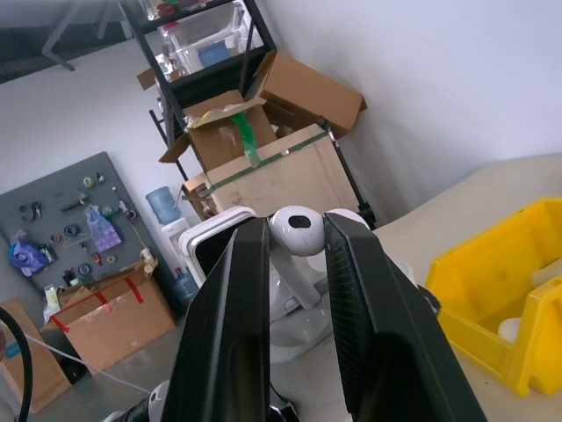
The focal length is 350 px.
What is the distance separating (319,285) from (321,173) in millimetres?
977

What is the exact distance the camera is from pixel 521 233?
0.379 meters

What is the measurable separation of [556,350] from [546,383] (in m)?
0.026

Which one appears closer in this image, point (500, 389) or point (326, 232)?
point (326, 232)

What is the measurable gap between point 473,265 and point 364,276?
360mm

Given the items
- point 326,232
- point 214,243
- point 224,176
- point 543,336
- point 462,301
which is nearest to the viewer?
point 326,232

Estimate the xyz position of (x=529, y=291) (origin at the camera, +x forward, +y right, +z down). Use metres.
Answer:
(0.369, 0.273, 0.087)

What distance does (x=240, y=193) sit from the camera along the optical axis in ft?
3.404

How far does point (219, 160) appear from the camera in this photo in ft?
3.440

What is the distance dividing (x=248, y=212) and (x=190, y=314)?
12.8cm

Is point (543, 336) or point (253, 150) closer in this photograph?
point (543, 336)

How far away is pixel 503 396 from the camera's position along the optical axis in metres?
0.269

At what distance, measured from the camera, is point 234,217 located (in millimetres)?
187

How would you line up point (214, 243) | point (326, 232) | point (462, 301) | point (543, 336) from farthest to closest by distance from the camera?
1. point (462, 301)
2. point (543, 336)
3. point (214, 243)
4. point (326, 232)

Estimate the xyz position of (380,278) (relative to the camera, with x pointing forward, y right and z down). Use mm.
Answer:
(66, 20, 13)

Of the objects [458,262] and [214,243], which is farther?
[458,262]

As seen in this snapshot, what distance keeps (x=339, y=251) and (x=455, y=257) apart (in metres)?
0.337

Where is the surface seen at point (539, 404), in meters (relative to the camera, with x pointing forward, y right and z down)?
(0.251, 0.192, 0.141)

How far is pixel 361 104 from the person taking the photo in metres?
1.142

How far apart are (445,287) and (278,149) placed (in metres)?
0.761

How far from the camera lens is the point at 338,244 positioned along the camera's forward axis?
0.268ft

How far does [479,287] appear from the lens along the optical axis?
364mm

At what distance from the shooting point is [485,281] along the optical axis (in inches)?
14.40
